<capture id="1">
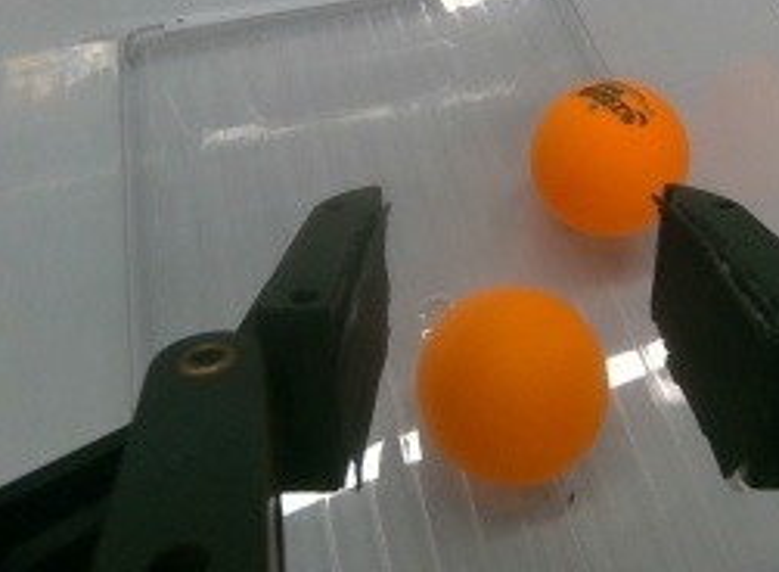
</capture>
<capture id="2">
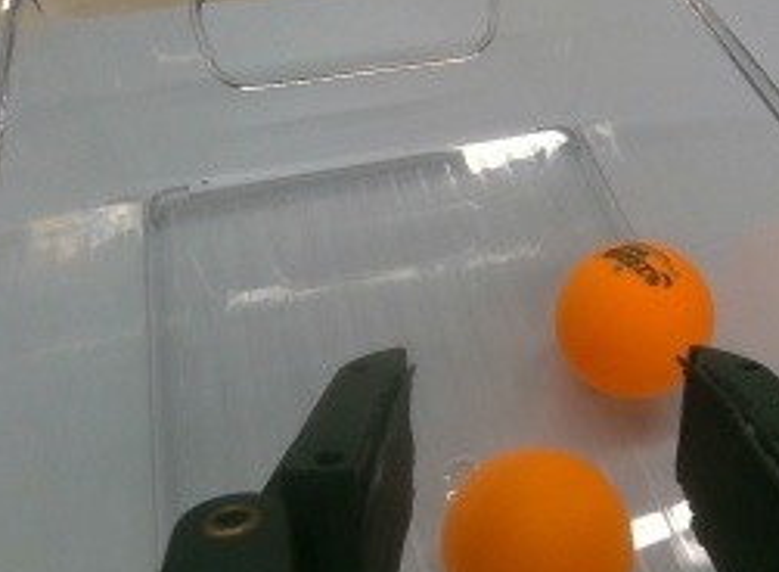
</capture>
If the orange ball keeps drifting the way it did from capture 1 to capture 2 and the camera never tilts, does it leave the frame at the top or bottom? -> bottom
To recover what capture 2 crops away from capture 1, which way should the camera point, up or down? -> down
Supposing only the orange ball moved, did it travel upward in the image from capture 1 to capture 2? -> no
